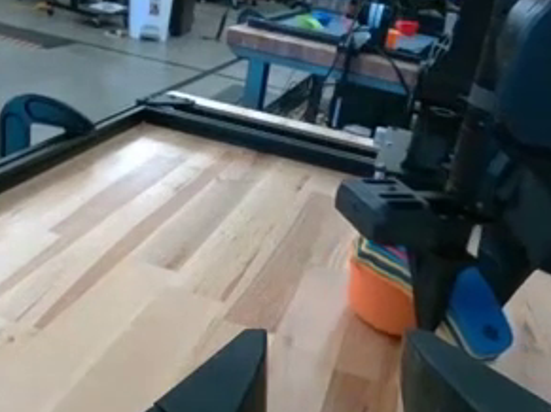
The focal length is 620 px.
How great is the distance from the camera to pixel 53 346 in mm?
370

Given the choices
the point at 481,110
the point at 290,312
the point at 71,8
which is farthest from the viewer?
the point at 71,8

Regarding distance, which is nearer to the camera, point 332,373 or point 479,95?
point 479,95

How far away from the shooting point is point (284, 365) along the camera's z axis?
0.389 metres

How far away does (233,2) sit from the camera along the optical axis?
4929mm

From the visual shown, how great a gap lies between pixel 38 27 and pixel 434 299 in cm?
545.6

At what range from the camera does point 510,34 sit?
0.252m

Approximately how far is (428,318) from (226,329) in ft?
0.447

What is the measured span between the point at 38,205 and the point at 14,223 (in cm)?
4.1

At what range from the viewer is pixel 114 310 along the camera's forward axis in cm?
41.4

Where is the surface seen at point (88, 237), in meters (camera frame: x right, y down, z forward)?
(-0.154, 0.026, 0.505)

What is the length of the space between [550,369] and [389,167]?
360 millimetres

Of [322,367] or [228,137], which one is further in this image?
[228,137]

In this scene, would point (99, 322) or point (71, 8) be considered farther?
point (71, 8)

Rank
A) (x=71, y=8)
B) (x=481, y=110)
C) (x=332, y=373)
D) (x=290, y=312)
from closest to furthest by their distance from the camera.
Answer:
(x=481, y=110) → (x=332, y=373) → (x=290, y=312) → (x=71, y=8)

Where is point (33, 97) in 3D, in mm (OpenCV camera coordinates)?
(-256, -114, 661)

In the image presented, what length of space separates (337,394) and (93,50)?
483.5cm

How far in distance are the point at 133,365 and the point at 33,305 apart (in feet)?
0.299

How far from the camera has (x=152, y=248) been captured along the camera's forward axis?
504mm

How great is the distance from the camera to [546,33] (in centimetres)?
24.0

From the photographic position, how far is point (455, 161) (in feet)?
1.132

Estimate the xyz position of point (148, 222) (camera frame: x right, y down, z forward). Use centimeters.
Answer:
(-11.3, 1.5, 55.1)

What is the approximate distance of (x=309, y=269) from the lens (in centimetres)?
51.7
